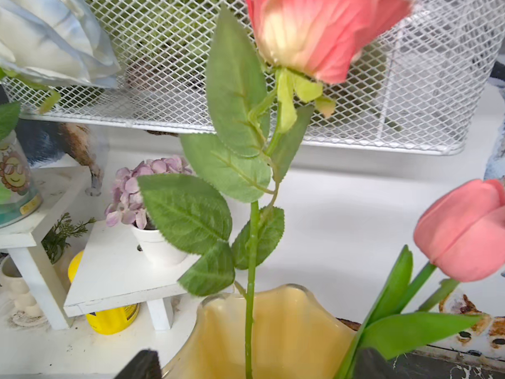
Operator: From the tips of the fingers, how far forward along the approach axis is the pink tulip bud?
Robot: 4.4cm
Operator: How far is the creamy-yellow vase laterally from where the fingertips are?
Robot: right by 1.8cm
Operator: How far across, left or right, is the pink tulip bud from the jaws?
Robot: right by 9.4cm
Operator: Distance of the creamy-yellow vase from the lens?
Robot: 23.8cm
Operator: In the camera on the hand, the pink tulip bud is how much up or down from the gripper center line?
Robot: up by 2.3cm
